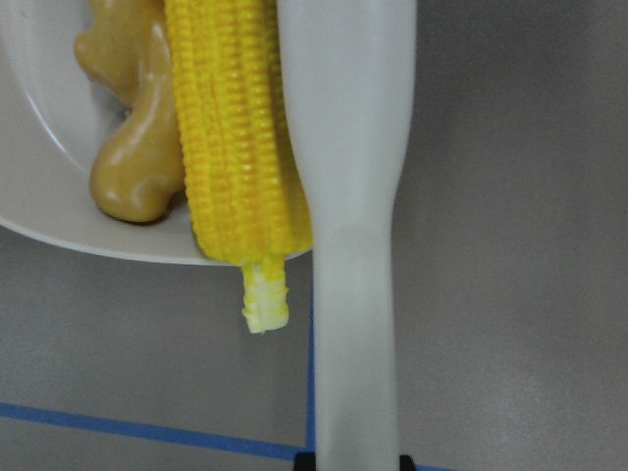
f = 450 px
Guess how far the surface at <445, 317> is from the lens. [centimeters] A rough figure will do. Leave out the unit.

22

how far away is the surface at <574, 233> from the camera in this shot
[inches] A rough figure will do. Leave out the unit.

8

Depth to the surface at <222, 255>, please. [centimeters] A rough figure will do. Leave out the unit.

17

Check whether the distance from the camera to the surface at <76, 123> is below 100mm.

Nope.

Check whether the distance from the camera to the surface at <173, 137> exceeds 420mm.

Nope.

